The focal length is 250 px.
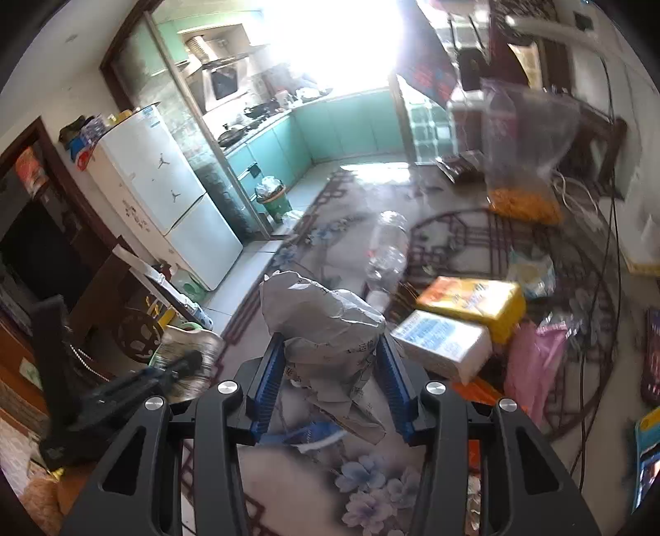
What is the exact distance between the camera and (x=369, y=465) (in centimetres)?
22.9

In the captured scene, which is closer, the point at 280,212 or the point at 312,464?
the point at 312,464

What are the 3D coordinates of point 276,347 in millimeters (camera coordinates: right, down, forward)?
(-22, 28, 99)

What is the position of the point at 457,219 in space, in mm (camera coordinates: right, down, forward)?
(246, -113, 437)

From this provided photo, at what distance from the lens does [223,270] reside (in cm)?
189.6

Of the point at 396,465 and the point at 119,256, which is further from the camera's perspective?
the point at 119,256

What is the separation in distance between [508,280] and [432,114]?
95.9cm

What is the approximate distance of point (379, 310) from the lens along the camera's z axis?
1.146 ft

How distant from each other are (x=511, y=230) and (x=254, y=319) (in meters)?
0.50

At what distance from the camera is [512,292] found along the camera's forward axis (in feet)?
0.70

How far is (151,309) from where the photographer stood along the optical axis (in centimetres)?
176.6

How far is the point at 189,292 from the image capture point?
174.9 cm

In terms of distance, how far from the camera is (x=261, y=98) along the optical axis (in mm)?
2598

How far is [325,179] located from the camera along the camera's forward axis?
246.3 centimetres

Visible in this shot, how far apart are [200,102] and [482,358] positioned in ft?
9.14

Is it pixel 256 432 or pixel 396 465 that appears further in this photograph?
pixel 396 465

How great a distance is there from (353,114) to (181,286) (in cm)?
228.7
